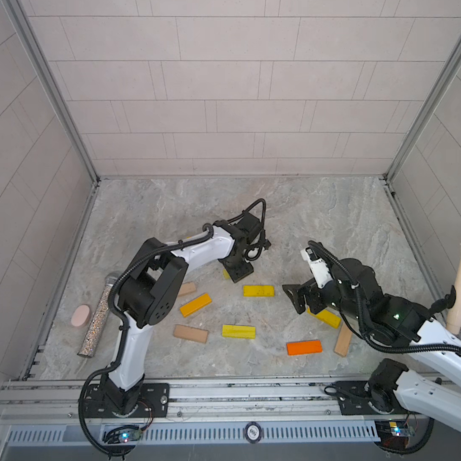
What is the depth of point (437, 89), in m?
0.955
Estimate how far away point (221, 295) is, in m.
0.918
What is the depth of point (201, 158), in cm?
119.8
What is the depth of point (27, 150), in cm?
88.4
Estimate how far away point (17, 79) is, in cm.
83.9
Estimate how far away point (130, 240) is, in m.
1.045
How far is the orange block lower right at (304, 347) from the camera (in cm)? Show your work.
Real size ≈ 9.8 cm
Edge pixels: (286, 349), (322, 345)
Size in the image = √((322 − 286)² + (349 − 345)²) = 36 px
Focal length ≈ 310 px
Distance = focal length × real size ÷ size in the image = 310 × 9.8 ÷ 36 = 84.4 cm
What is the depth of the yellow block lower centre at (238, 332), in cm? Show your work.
Real size ≈ 9.5 cm
Edge pixels: (220, 332), (256, 332)
Size in the image = 256 − 220 = 36 px
Distance = focal length × real size ÷ size in the image = 310 × 9.5 ÷ 36 = 81.8 cm
